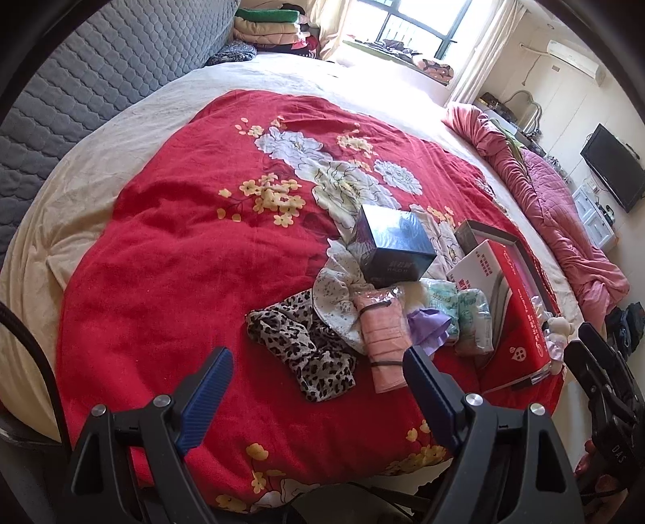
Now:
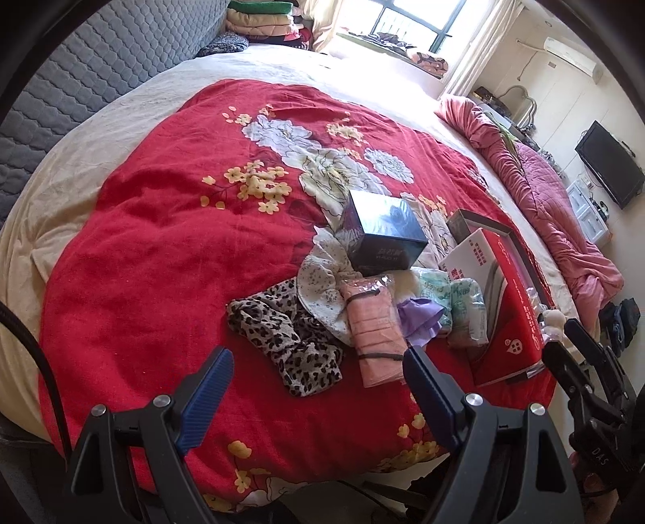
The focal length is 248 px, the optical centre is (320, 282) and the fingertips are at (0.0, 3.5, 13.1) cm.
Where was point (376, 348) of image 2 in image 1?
[388, 356]
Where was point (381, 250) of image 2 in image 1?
[392, 263]
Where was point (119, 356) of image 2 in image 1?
[140, 362]
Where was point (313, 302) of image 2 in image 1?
[328, 312]
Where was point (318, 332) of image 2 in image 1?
[333, 341]
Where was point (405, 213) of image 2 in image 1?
[415, 226]
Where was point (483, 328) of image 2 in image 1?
[488, 337]
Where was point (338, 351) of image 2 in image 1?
[352, 359]
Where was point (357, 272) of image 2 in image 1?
[369, 284]
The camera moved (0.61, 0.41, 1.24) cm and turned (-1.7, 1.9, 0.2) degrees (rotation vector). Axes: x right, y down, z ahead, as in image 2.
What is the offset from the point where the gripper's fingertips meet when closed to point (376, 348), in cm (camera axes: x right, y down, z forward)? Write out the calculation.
Match in image 1: (388, 356)
Lens distortion: small
Without the rotation = (388, 356) rotated by (1.7, -1.9, -0.2) degrees = (379, 347)
Disparity in x = 379 − 376 = 3 px, too small to triangulate
Estimated depth ≈ 18.3 cm
Right of the camera ≈ 4.4 cm
Down from the camera ≈ 5.1 cm
Offset = (right, down, depth) − fingertips = (4.4, 5.1, 18.3) − (0.0, 3.5, 13.1) = (4.4, 1.6, 5.2) cm
Between the fingers? no
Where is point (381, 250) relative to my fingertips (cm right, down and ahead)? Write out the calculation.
Match in image 1: (392, 263)
Lens distortion: small
Without the rotation = (392, 263) rotated by (1.7, -1.9, -0.2) degrees = (383, 256)
Disparity in y = 256 − 250 = 6 px, too small to triangulate
Estimated depth ≈ 24.1 cm
Right of the camera ≈ 6.1 cm
Down from the camera ≈ -3.2 cm
Offset = (right, down, depth) − fingertips = (6.1, -3.2, 24.1) − (0.0, 3.5, 13.1) = (6.1, -6.7, 11.0) cm
Between the fingers? no
